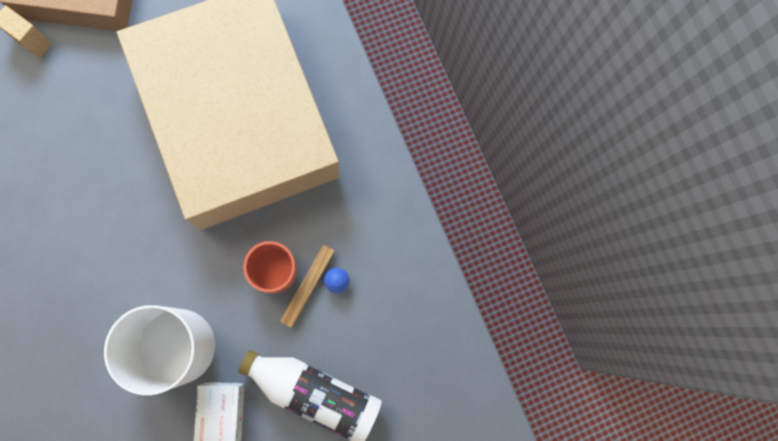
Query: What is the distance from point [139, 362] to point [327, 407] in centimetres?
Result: About 24.0 cm
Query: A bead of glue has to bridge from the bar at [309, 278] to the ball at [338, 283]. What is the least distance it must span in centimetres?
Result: About 0.6 cm
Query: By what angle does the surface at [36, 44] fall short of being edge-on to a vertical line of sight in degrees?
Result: About 0 deg
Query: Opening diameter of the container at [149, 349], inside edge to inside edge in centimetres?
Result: About 9.1 cm
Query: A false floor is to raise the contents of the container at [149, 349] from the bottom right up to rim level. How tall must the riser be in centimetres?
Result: About 11.6 cm
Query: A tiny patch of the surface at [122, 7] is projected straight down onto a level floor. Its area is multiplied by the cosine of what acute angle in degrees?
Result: About 90 deg
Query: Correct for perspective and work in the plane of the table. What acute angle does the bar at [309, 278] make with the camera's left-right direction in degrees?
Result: About 61 deg
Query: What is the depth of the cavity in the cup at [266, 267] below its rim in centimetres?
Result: About 4.9 cm
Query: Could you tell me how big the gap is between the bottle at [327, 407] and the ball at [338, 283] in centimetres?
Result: About 9.3 cm
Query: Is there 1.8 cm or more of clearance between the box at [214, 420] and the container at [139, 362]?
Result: No
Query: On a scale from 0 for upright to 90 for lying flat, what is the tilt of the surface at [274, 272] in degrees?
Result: About 90 deg
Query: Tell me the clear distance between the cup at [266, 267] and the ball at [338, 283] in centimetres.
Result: About 3.6 cm
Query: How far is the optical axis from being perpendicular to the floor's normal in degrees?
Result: About 81 deg
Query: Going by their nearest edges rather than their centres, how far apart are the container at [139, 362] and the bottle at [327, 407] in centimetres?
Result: About 3.9 cm
